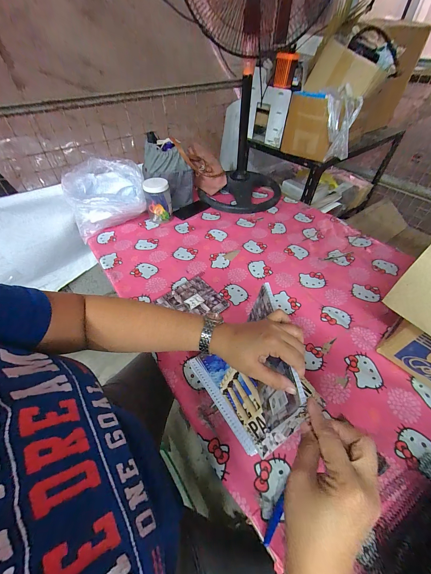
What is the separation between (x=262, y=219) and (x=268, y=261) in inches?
10.44

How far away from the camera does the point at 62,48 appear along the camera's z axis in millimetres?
818

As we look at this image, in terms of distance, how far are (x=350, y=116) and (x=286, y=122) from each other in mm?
269

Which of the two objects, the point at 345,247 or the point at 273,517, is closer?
the point at 273,517

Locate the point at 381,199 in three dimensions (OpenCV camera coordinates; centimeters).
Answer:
(112.8, -59.3, 154.4)

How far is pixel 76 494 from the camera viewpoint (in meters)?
0.184

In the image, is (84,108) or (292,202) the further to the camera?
(292,202)

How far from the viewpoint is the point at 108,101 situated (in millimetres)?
792

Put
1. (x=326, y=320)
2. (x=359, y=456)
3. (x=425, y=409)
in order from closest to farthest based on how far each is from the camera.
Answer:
(x=359, y=456)
(x=425, y=409)
(x=326, y=320)

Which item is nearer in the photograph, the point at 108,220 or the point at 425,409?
the point at 425,409

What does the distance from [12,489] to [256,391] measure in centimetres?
33.7

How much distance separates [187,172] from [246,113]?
14.88 inches

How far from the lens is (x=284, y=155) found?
104.2cm

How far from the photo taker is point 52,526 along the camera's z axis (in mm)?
162

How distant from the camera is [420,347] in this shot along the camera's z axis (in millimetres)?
475

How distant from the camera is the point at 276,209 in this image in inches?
40.93

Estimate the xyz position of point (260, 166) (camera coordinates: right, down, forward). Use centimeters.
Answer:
(29.0, -77.2, 145.4)

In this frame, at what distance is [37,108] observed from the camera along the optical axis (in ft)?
2.280

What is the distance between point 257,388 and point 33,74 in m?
1.233

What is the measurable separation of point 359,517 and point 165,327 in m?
0.269

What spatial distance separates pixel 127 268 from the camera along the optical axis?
768 millimetres

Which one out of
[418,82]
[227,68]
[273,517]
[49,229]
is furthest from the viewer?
[418,82]

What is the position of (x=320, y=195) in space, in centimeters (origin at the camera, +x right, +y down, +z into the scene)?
(58.0, -50.6, 125.1)
